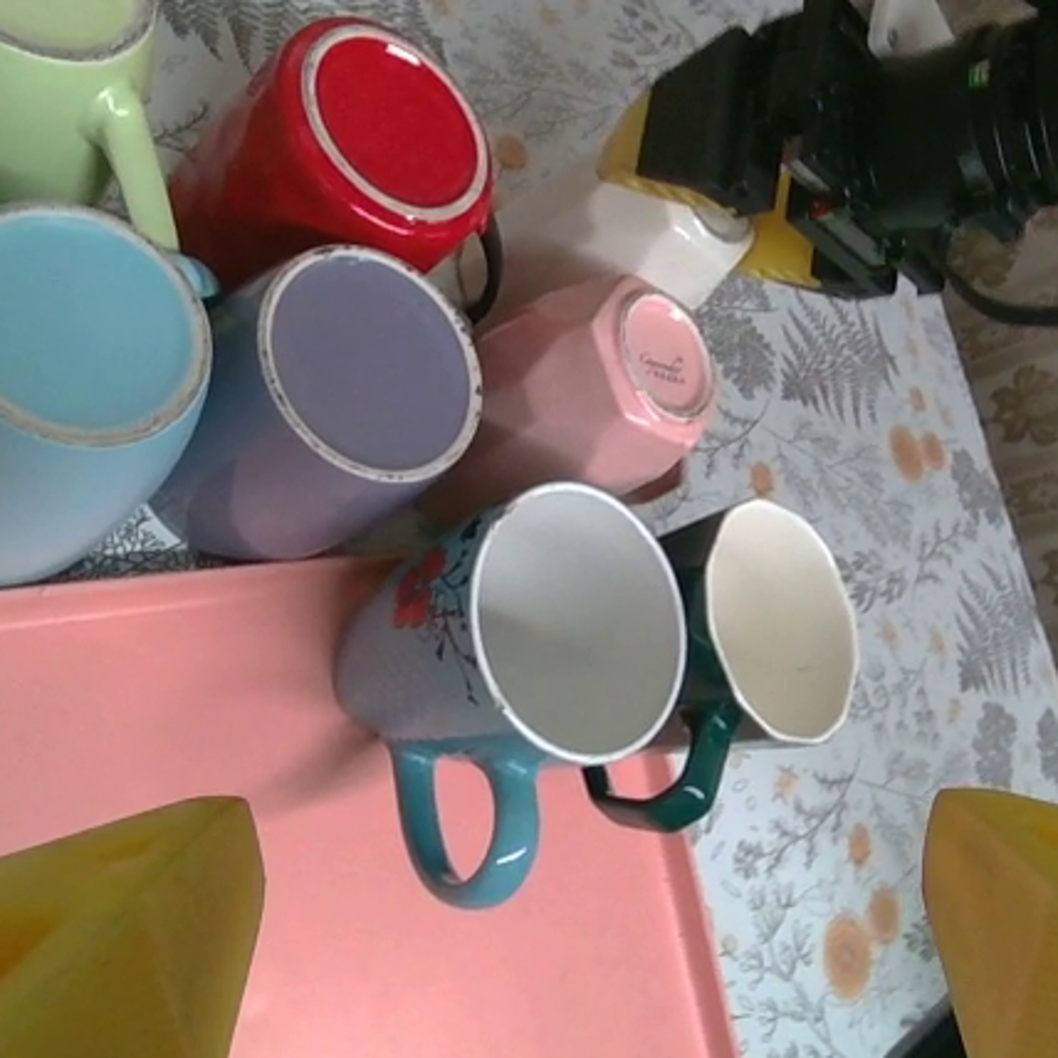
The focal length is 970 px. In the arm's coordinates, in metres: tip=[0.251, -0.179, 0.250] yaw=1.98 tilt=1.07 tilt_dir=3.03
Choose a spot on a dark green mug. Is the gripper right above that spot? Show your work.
Dark green mug: at (777, 619)
Where the gripper would land: (6, 881)
Error right in the picture: about 0.224 m
Error up in the picture: about 0.091 m
Picture right, in the arm's axes = (cos(yaw), sin(yaw)) = (cos(1.98), sin(1.98)) = (-0.398, 0.917)
Picture up, in the arm's axes = (-sin(yaw), cos(yaw)) = (-0.917, -0.398)
Move = error right * picture right + error up * picture up = 0.224 * (-0.398, 0.917) + 0.091 * (-0.917, -0.398) = (-0.173, 0.169) m
Target = tip + move = (0.251, -0.179) + (-0.173, 0.169) = (0.078, -0.010) m
Length of the move = sqrt((-0.173)^2 + 0.169^2) = 0.242 m
Lined up (within 0.02 m)? 0.242 >= 0.02, so no
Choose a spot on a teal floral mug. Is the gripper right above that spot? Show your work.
Teal floral mug: at (515, 631)
Where the gripper would land: (6, 881)
Error right in the picture: about 0.125 m
Error up in the picture: about 0.078 m
Picture right, in the arm's axes = (cos(yaw), sin(yaw)) = (cos(1.98), sin(1.98)) = (-0.398, 0.917)
Picture up, in the arm's axes = (-sin(yaw), cos(yaw)) = (-0.917, -0.398)
Move = error right * picture right + error up * picture up = 0.125 * (-0.398, 0.917) + 0.078 * (-0.917, -0.398) = (-0.121, 0.084) m
Target = tip + move = (0.251, -0.179) + (-0.121, 0.084) = (0.130, -0.095) m
Length of the move = sqrt((-0.121)^2 + 0.084^2) = 0.147 m
Lined up (within 0.02 m)? 0.147 >= 0.02, so no
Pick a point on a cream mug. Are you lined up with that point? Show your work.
Cream mug: at (678, 241)
Where the gripper would land: (6, 881)
Error right in the picture: about 0.156 m
Error up in the picture: about 0.220 m
Picture right, in the arm's axes = (cos(yaw), sin(yaw)) = (cos(1.98), sin(1.98)) = (-0.398, 0.917)
Picture up, in the arm's axes = (-sin(yaw), cos(yaw)) = (-0.917, -0.398)
Move = error right * picture right + error up * picture up = 0.156 * (-0.398, 0.917) + 0.220 * (-0.917, -0.398) = (-0.264, 0.055) m
Target = tip + move = (0.251, -0.179) + (-0.264, 0.055) = (-0.013, -0.124) m
Length of the move = sqrt((-0.264)^2 + 0.055^2) = 0.270 m
Lined up (within 0.02 m)? 0.270 >= 0.02, so no
